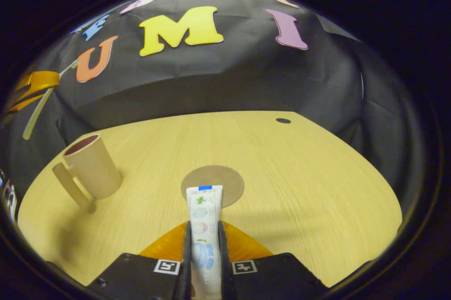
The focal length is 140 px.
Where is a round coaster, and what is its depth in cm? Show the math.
Pixel: (210, 175)
Opposite edges: (184, 177), (243, 191)
Size in pixels = sqrt((243 - 184)^2 + (191 - 177)^2) = 61 px
Actual size: about 9.2 cm
Depth = focal length * actual size / size in pixels = 140 * 9.2 / 61 = 21.1 cm
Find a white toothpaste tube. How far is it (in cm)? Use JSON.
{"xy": [204, 195], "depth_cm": 16.2}
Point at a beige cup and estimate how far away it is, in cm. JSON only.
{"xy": [87, 158], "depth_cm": 14.5}
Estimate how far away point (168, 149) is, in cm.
30.7
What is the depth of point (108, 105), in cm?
51.7
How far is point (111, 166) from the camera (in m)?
0.19
